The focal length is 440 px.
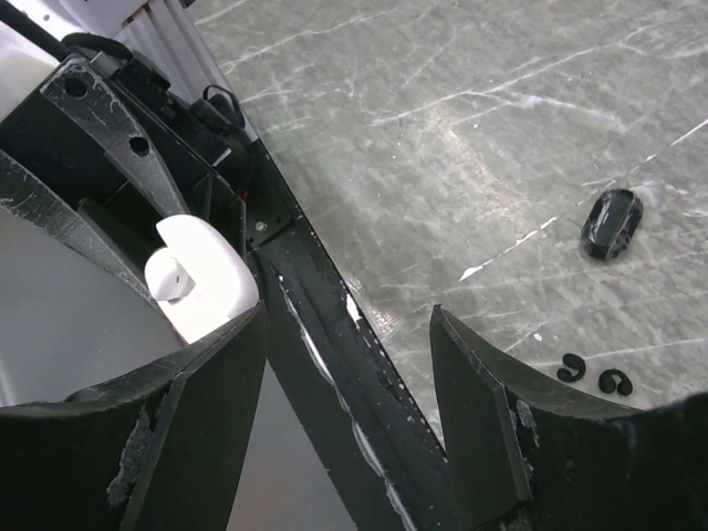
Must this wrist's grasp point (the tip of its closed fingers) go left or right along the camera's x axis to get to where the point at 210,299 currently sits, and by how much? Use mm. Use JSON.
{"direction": "left", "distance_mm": 50}

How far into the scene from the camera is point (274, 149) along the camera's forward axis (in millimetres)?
515

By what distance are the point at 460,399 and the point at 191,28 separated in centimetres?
63.8

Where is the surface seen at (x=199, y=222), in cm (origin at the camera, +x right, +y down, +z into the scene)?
(-6.1, -1.5, 16.4)

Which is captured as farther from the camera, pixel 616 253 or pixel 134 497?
pixel 616 253

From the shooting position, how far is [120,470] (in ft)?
0.201

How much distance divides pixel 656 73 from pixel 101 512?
1.686ft

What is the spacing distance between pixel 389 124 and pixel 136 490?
456mm

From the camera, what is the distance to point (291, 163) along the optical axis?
50.7cm

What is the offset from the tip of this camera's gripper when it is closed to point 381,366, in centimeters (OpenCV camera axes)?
(2.5, 8.8, 29.7)

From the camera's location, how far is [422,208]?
455mm

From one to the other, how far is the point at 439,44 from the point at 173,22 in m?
0.370

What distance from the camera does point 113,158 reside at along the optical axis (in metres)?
0.189

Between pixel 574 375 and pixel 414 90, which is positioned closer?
pixel 574 375

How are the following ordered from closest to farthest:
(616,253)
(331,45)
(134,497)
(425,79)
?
(134,497), (616,253), (425,79), (331,45)

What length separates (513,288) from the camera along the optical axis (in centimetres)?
41.9

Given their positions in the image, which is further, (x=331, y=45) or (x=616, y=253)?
(x=331, y=45)

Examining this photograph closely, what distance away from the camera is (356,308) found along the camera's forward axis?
462mm

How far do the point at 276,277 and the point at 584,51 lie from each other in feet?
1.295

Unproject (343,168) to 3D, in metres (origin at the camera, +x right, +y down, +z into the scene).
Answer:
(-0.021, -0.105, 0.487)

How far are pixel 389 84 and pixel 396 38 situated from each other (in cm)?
5.6

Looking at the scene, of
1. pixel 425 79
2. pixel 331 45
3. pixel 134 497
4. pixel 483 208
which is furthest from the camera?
pixel 331 45

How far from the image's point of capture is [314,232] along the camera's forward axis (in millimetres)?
488

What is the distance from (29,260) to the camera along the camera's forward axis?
0.610m

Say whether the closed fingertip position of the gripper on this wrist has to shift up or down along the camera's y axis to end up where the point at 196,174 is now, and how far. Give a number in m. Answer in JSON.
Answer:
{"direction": "up", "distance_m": 0.066}

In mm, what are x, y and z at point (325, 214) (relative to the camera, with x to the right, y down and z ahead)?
(-40, -55, 486)

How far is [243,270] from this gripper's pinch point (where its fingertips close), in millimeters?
43
